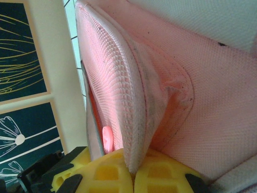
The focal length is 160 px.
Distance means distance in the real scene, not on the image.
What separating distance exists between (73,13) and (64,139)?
1.624 feet

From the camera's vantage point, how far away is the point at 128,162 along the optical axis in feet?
0.228

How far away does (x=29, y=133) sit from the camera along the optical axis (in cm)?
60.9

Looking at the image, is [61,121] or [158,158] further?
[61,121]

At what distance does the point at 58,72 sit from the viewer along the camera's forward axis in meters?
0.614

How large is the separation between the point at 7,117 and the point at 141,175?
66.6 centimetres

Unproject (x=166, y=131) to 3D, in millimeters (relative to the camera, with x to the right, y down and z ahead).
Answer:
(21, 19, 87)

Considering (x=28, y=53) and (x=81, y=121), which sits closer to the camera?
(x=28, y=53)

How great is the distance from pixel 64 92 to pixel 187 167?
64.1 cm

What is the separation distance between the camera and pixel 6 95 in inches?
21.53

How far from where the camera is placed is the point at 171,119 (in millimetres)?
86

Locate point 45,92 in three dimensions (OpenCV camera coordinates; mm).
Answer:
(-318, -24, 609)

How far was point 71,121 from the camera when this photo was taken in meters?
0.680

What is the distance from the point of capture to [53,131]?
0.655 metres

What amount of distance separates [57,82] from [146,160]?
624 mm

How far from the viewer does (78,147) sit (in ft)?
0.709

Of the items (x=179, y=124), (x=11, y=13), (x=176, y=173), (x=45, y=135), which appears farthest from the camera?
(x=45, y=135)
